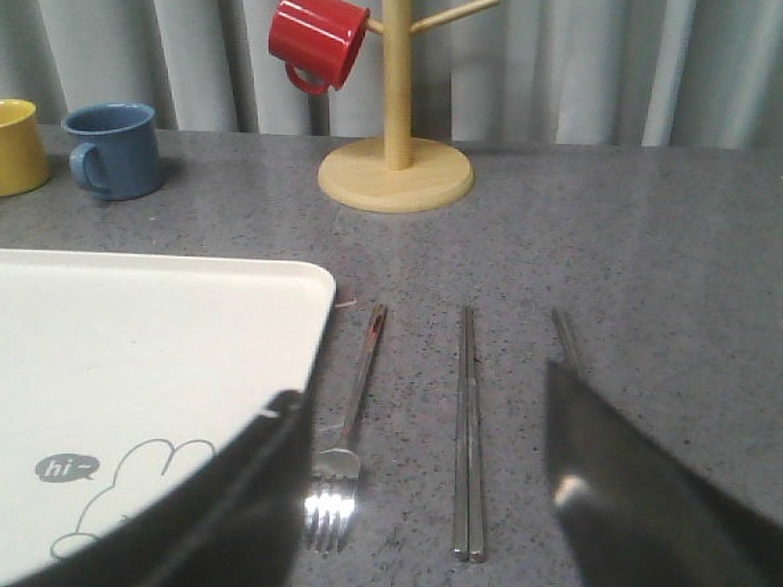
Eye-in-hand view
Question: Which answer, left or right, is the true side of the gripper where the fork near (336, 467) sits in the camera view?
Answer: Left

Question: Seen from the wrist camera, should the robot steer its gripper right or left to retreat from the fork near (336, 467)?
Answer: Right

